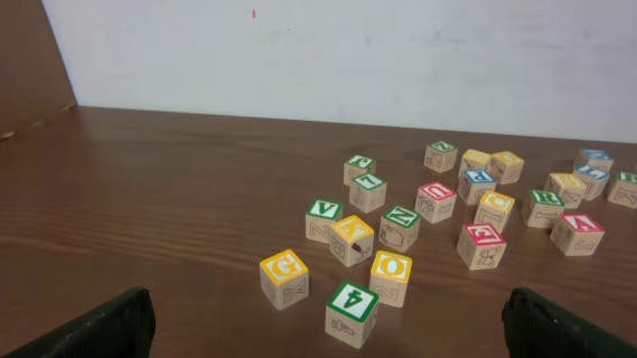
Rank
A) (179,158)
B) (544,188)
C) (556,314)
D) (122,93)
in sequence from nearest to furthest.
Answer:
(556,314) < (544,188) < (179,158) < (122,93)

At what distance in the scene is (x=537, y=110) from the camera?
22.14 inches

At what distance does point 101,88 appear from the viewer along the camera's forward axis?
2.151 ft

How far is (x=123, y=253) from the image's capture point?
0.345 meters

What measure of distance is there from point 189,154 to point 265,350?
33.2cm

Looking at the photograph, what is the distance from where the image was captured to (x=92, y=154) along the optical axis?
0.513 meters

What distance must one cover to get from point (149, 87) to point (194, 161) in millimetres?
234

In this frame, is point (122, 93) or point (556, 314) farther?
point (122, 93)

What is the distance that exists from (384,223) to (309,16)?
354 mm

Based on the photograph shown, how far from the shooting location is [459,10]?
509 millimetres

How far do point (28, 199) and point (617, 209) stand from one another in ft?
2.232

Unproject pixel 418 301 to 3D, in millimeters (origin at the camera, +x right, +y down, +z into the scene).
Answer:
(83, 102, 299)

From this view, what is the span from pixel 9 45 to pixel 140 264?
46.3cm

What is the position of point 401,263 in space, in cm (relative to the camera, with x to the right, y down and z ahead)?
(6.8, 6.9, 29.5)

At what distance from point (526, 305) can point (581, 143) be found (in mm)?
605

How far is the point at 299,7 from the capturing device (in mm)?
538

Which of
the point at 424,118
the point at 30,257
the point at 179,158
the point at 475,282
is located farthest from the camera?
the point at 424,118

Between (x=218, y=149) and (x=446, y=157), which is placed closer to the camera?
(x=446, y=157)

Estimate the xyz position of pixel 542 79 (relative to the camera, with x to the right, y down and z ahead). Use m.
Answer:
(0.338, -0.150, 0.539)

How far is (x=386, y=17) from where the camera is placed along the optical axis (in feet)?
1.731

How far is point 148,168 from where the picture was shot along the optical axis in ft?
1.585

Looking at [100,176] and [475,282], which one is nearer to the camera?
[475,282]

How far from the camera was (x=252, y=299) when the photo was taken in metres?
0.300
